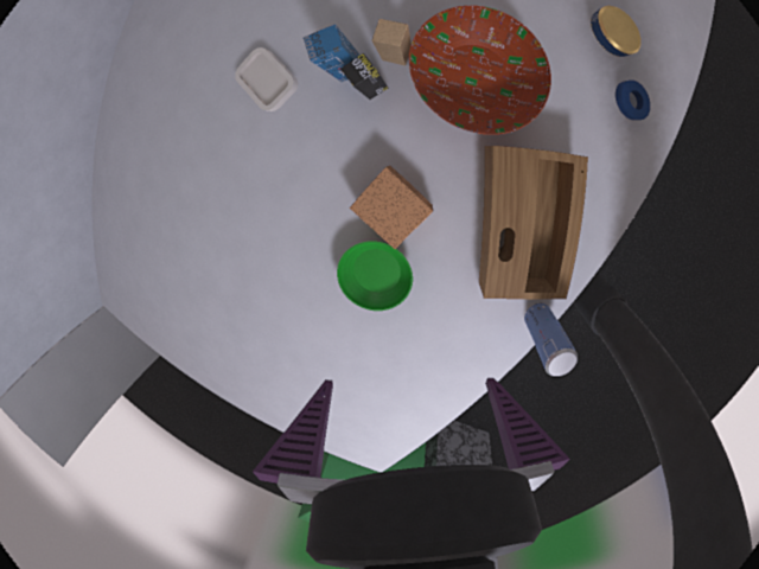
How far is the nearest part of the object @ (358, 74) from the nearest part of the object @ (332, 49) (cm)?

0.9

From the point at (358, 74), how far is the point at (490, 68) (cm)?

19.4

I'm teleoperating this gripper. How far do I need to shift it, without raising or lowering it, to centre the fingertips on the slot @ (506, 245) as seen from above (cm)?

11.7

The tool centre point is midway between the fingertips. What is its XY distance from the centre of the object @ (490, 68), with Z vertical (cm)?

23.3

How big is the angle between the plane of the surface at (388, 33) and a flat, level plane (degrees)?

0

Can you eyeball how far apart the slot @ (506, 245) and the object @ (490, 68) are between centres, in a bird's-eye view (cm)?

23.7

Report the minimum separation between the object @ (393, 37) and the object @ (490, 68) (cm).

0.7

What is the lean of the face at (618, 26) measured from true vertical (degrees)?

90

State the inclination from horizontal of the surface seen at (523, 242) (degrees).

0

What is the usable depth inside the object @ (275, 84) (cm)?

0.9

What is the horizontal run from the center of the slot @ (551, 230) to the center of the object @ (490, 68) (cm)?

23.3

